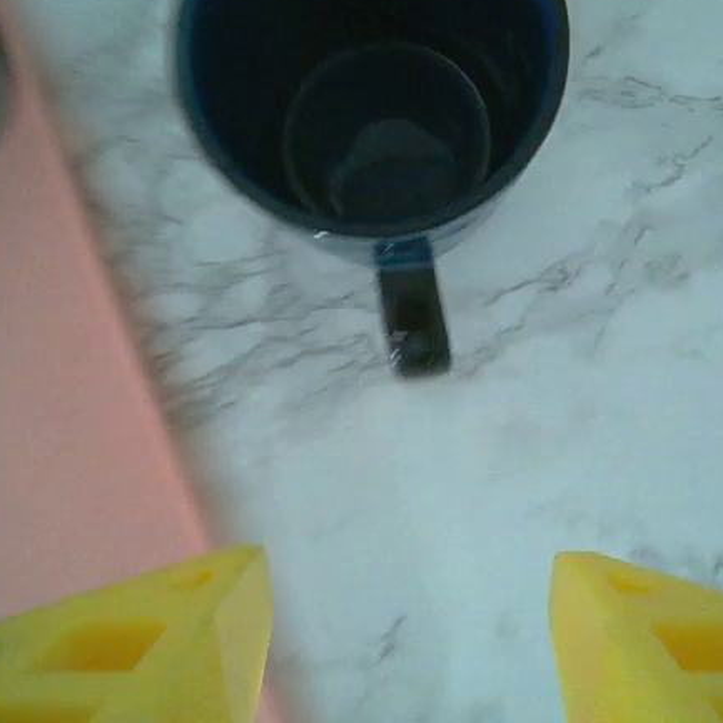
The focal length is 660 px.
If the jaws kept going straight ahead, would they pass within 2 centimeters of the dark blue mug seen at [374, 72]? nope
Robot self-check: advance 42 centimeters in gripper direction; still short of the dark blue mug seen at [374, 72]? nope
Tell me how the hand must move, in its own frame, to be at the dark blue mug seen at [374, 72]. left 1.4 centimeters, then up 5.7 centimeters, then forward 17.2 centimeters
